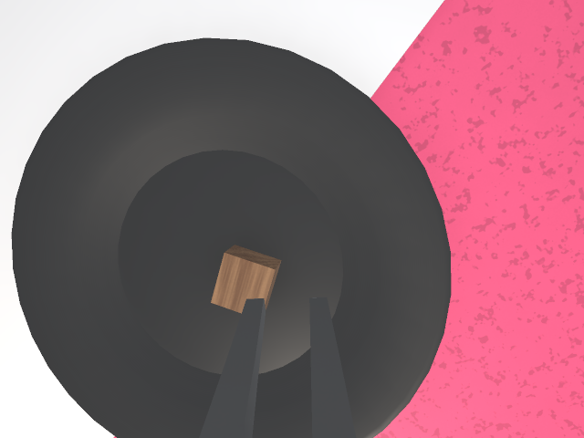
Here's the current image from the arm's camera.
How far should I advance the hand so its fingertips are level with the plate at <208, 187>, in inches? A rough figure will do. It's 2in.
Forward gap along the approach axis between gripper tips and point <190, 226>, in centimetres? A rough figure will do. 4cm ahead.
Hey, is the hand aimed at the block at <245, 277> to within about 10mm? No
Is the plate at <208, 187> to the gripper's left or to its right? For the plate at <208, 187>, it's left.
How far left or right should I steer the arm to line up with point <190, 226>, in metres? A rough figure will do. Probably 0.05m left.
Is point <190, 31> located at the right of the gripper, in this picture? No
